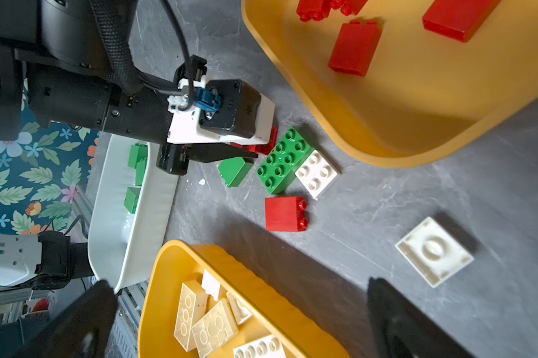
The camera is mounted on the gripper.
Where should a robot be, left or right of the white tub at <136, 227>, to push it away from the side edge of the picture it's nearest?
left

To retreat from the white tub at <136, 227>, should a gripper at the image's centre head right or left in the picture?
right

